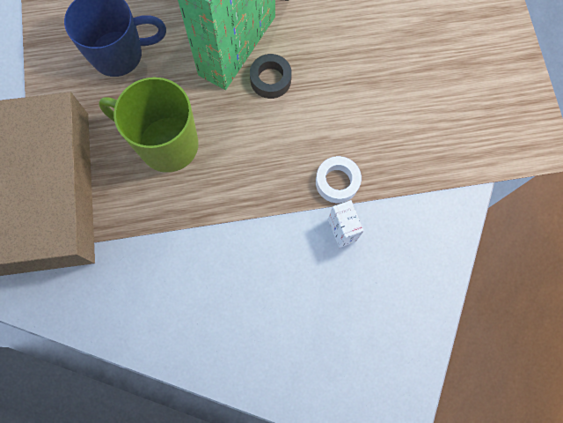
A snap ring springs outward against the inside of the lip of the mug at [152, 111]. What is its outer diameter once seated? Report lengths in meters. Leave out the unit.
0.078

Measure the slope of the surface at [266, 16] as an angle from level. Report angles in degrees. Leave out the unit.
90

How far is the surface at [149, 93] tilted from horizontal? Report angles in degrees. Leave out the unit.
87

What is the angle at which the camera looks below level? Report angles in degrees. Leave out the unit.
75

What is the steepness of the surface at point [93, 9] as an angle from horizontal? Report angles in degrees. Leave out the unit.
87

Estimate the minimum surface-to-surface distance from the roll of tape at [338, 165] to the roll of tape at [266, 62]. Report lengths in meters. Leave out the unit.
0.107

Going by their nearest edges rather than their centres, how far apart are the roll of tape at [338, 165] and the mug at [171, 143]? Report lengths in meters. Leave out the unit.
0.149

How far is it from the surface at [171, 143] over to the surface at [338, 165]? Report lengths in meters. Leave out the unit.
0.199

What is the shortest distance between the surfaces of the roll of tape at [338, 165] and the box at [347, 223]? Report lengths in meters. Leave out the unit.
0.013

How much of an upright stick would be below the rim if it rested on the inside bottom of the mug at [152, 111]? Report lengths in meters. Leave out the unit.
0.089

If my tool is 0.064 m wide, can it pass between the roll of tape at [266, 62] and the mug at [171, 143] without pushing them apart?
yes

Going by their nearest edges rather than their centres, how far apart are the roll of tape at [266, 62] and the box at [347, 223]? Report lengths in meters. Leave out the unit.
0.170

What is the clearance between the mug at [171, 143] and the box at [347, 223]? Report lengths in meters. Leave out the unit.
0.177

